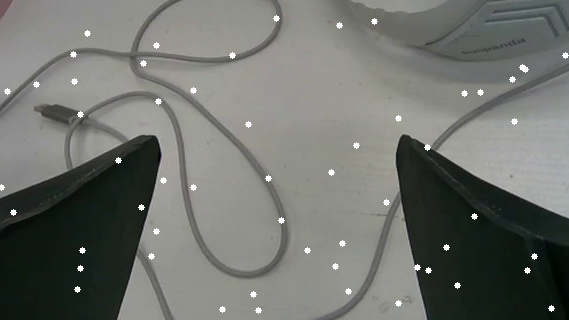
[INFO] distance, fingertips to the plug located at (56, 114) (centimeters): 30.3
